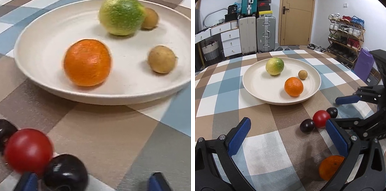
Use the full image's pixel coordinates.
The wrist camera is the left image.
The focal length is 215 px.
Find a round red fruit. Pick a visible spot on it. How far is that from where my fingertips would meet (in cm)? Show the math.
Where the fingertips would meet: at (93, 183), depth ≈ 12.9 cm
Round red fruit: at (29, 151), depth ≈ 12.2 cm
Forward = object depth - fingertip depth = 12.2 - 12.9 = -0.7 cm
Right of the fingertips ≈ -3.8 cm
Down from the fingertips ≈ -2.1 cm
Total distance = √(forward² + right² + down²) = √((-0.7)² + (-3.8)² + (-2.1)²) = 4.4 cm
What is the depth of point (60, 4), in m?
0.330
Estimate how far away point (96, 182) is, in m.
0.135
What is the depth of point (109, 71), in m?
0.170
